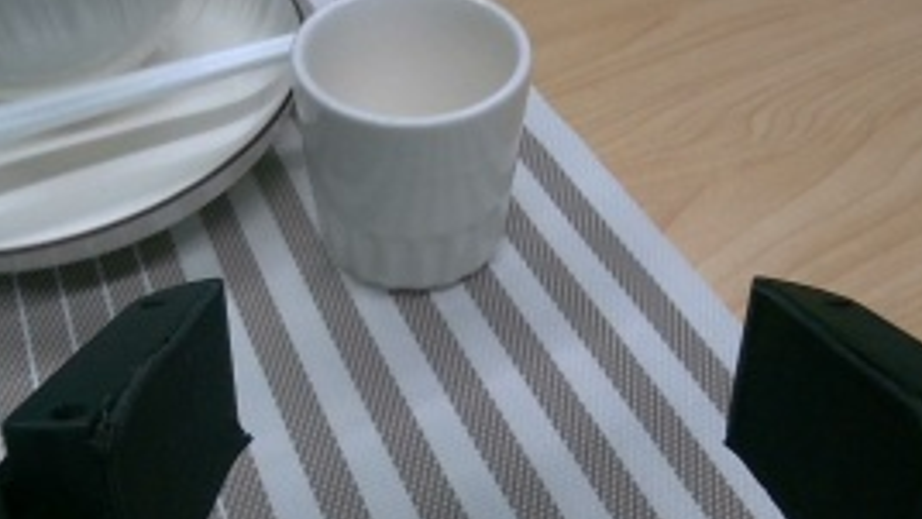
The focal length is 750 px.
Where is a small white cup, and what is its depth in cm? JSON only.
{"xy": [411, 53], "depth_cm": 22.9}
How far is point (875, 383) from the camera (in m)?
0.080
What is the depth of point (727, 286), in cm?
24.0
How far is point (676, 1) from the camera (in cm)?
33.6
